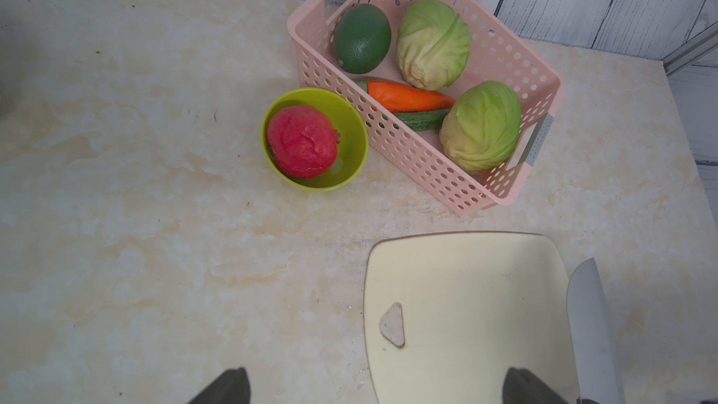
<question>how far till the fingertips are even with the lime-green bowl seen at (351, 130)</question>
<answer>0.26m more.</answer>
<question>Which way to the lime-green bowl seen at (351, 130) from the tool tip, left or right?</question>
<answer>Easy: left.</answer>
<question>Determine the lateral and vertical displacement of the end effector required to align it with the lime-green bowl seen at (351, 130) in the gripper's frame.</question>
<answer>Go 0.02m to the left and 0.03m up.</answer>
